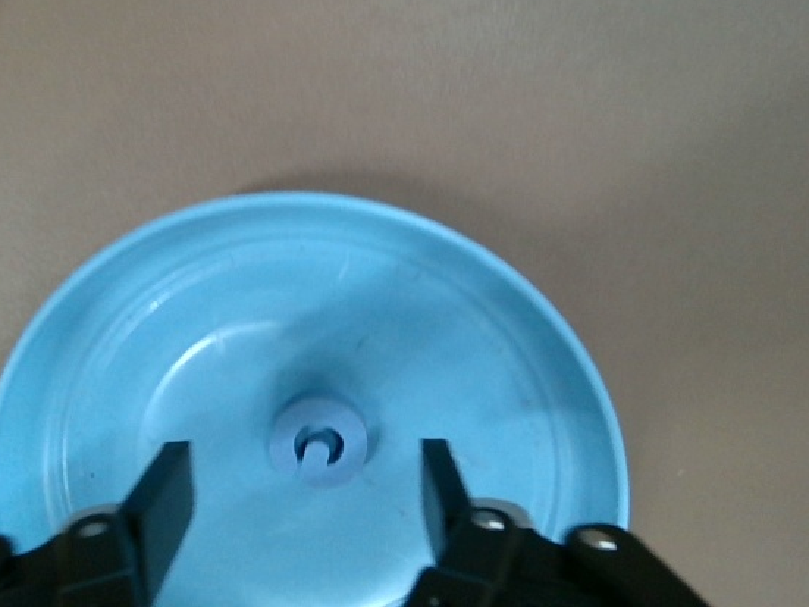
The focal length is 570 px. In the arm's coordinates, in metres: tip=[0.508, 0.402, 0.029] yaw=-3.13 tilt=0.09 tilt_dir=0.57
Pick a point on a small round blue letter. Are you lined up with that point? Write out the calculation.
Small round blue letter: at (317, 443)
Spot straight below the gripper: (314, 427)
Offset right in the image: about 0.002 m
Offset up in the image: about -0.004 m
Image right, in the arm's axes = (cos(yaw), sin(yaw)) = (cos(-3.13), sin(-3.13)) = (-1.000, -0.012)
Image up, in the arm's axes = (-sin(yaw), cos(yaw)) = (0.012, -1.000)
Move = offset right * image right + offset up * image up = 0.002 * (-1.000, -0.012) + (-0.004) * (0.012, -1.000) = (-0.002, 0.004) m
New position = tip + move = (0.508, 0.402) + (-0.002, 0.004) = (0.506, 0.406) m
Distance to move = sqrt((-0.002)^2 + 0.004^2) = 0.004 m
Lined up (within 0.02 m)? 0.004 < 0.02, so yes
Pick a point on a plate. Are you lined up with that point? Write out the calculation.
Plate: at (134, 343)
Spot straight below the gripper: (314, 427)
Offset right in the image: about -0.057 m
Offset up in the image: about 0.030 m
Image right, in the arm's axes = (cos(yaw), sin(yaw)) = (cos(-3.13), sin(-3.13)) = (-1.000, -0.012)
Image up, in the arm's axes = (-sin(yaw), cos(yaw)) = (0.012, -1.000)
Move = offset right * image right + offset up * image up = -0.057 * (-1.000, -0.012) + 0.030 * (0.012, -1.000) = (0.057, -0.029) m
New position = tip + move = (0.508, 0.402) + (0.057, -0.029) = (0.565, 0.373) m
Distance to move = sqrt(0.057^2 + (-0.029)^2) = 0.064 m
Lined up (within 0.02 m)? 0.064 >= 0.02, so no
